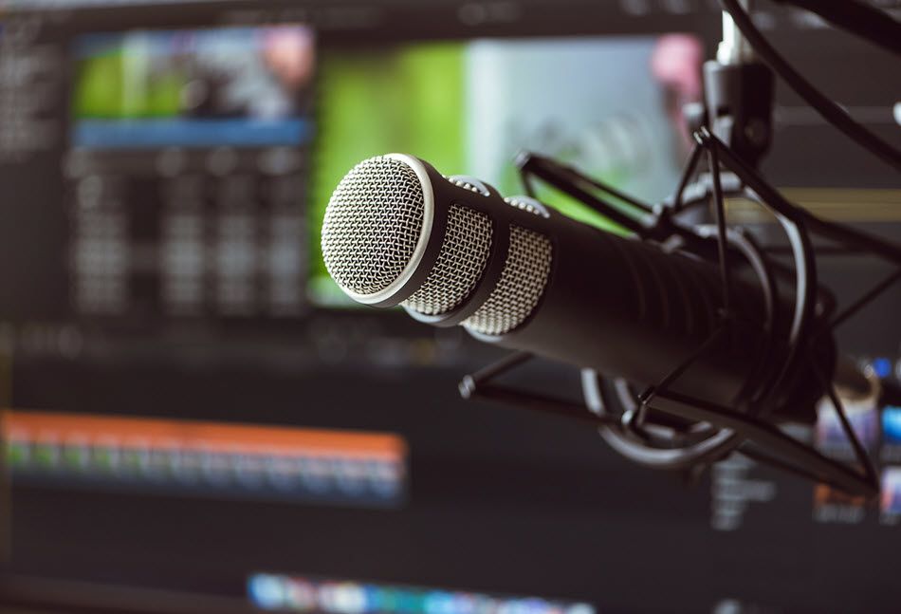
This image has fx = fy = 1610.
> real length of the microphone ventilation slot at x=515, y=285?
4.0 centimetres
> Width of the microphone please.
4.9 centimetres
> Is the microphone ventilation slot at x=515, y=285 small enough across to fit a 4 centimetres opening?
Yep
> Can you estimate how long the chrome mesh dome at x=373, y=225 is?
4.6 centimetres
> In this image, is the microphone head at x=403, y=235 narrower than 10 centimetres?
Yep
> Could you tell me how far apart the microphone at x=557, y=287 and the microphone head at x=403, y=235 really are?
7.6 centimetres
